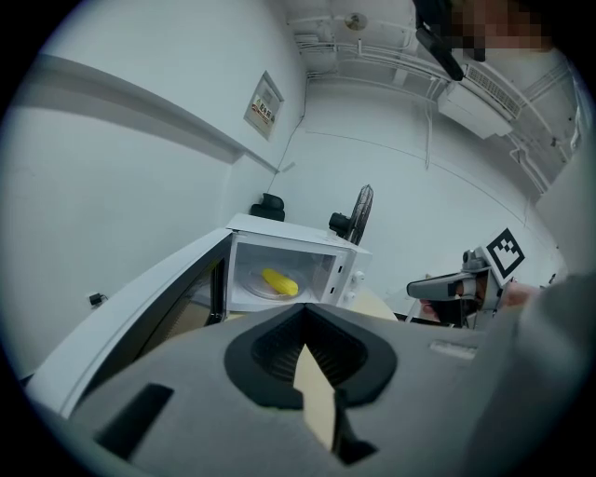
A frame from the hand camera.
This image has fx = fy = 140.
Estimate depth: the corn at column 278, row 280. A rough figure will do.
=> 44 centimeters
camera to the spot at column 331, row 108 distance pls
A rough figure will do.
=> 150 centimeters
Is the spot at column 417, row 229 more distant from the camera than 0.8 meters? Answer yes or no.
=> Yes
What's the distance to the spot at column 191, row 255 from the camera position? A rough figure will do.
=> 14 centimeters
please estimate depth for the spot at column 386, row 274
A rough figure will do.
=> 160 centimeters
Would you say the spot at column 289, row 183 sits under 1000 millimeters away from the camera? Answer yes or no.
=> No
